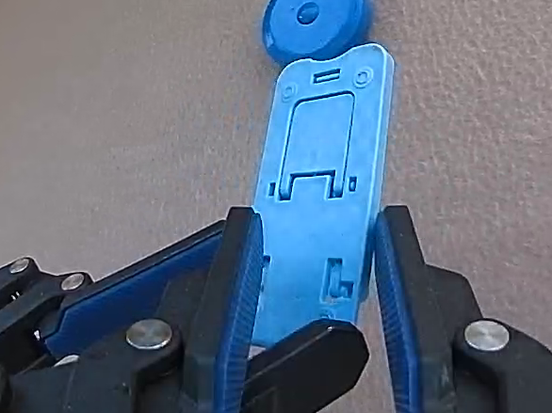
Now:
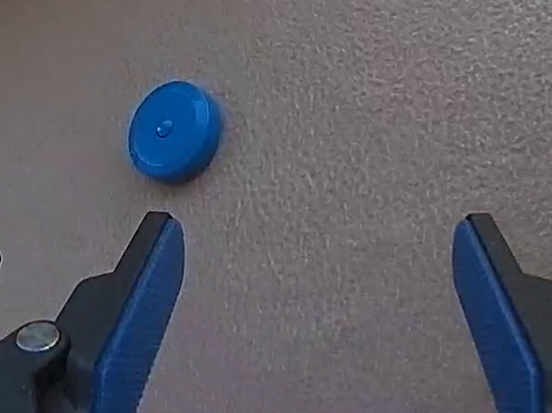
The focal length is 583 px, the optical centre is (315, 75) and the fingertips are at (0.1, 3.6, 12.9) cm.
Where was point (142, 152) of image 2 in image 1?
[281, 43]
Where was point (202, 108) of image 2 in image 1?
out of view
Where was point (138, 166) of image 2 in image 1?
[276, 58]
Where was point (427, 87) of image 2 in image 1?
out of view
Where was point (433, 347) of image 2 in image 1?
out of view
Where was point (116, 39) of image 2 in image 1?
out of view
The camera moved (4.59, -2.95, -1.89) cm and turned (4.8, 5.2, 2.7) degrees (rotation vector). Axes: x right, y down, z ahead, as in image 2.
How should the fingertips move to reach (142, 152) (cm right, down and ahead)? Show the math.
In image 1: (281, 43)
Lens distortion: too large to triangulate
Estimated depth ≈ 27.2 cm
Right of the camera ≈ -8.4 cm
Down from the camera ≈ 3.7 cm
Offset = (right, down, depth) − fingertips = (-8.4, 3.7, 27.2) − (0.1, 3.6, 12.9) = (-8.5, 0.1, 14.3) cm
Between the fingers? no
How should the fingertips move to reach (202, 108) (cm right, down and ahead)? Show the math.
In image 1: out of view, so can't triangulate
Estimated depth ≈ 26.7 cm
Right of the camera = (x − centre x) × depth / focal length = (202 − 315) × 26.7 / 583 = -5.2 cm
Down from the camera = (y − centre y) × depth / focal length = (108 − 75) × 26.7 / 583 = 1.5 cm
Offset = (right, down, depth) − fingertips = (-5.2, 1.5, 26.7) − (0.1, 3.6, 12.9) = (-5.3, -2.1, 13.8) cm
Between the fingers? no
